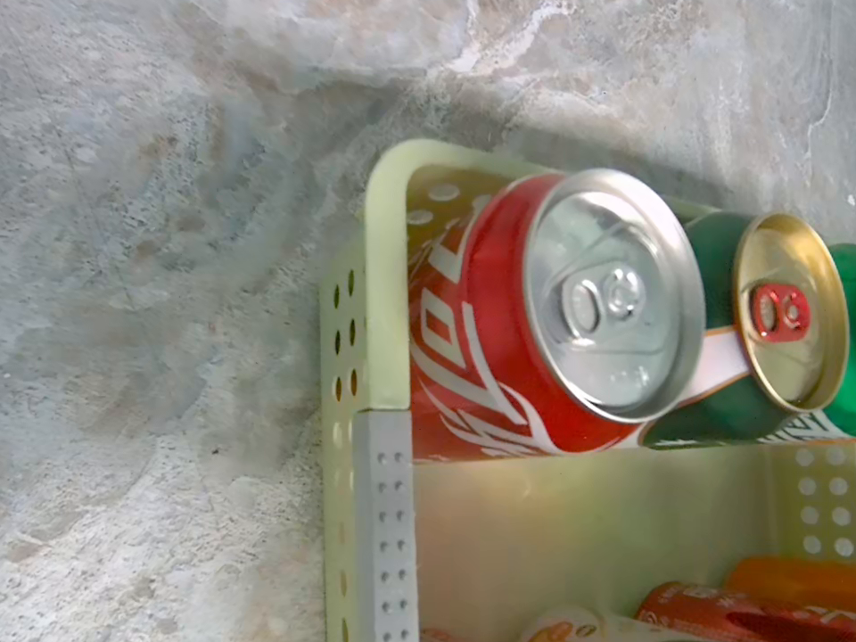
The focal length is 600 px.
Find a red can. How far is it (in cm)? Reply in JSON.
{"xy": [555, 289], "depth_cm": 12.9}
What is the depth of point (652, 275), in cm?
14.1
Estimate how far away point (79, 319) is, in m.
0.185
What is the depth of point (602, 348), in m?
0.133
